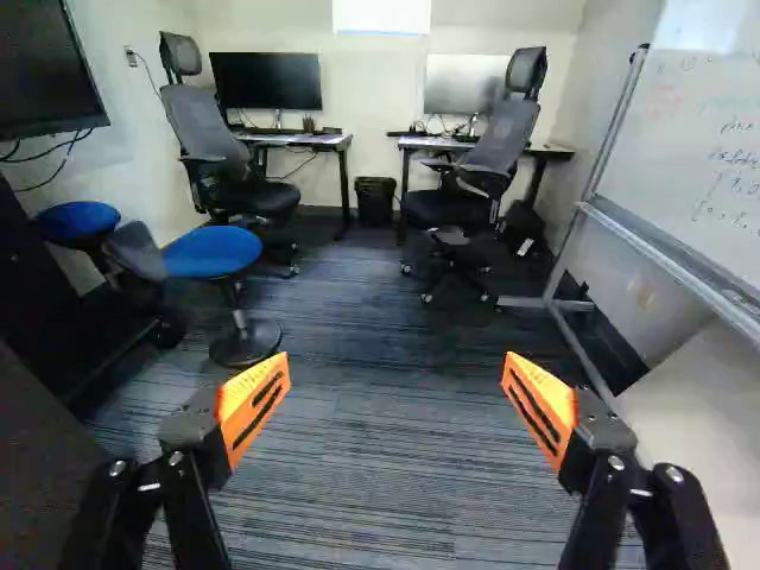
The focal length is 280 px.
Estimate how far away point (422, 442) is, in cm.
104.2
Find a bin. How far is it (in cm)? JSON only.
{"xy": [375, 201], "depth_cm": 252.8}
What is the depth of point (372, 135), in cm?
245.0
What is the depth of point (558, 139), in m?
2.193
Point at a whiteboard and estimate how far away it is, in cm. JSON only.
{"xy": [700, 143], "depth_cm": 76.8}
